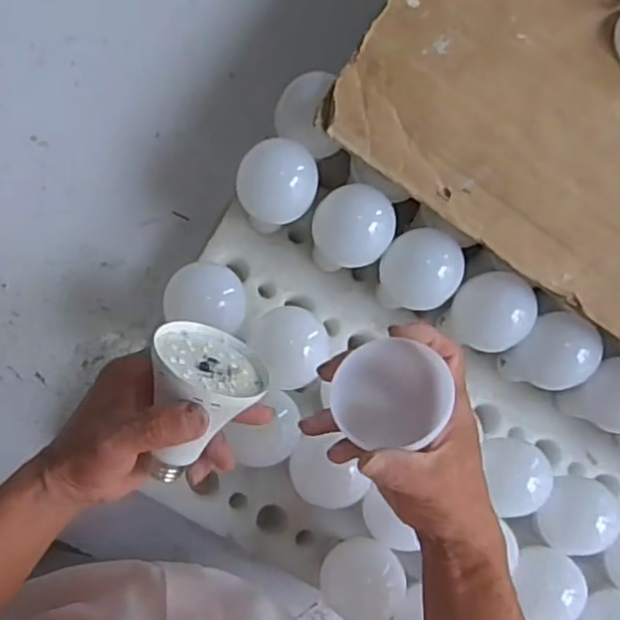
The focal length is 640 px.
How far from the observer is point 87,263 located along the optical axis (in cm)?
63.1

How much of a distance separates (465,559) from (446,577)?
21 millimetres

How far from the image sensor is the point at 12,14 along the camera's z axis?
2.146 feet

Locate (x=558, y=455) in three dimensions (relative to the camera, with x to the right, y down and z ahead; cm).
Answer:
(23.5, 14.8, 66.6)

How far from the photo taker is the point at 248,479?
557 millimetres

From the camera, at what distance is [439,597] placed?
41.4 centimetres

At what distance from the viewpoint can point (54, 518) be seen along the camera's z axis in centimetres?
34.0

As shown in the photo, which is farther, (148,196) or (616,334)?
(148,196)

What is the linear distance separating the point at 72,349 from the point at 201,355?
1.024 feet

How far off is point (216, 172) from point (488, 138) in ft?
0.875

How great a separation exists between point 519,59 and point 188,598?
48.9 centimetres

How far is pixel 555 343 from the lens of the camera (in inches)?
23.13

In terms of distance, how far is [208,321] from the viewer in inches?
19.58

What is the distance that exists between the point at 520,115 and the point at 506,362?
0.222 metres

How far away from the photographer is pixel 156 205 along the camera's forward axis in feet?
2.178

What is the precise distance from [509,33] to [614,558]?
444mm

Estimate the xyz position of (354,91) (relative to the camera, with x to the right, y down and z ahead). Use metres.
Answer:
(0.028, -0.165, 0.545)

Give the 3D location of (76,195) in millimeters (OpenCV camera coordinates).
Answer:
(-238, -113, 639)

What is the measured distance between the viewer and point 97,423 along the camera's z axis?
0.320m
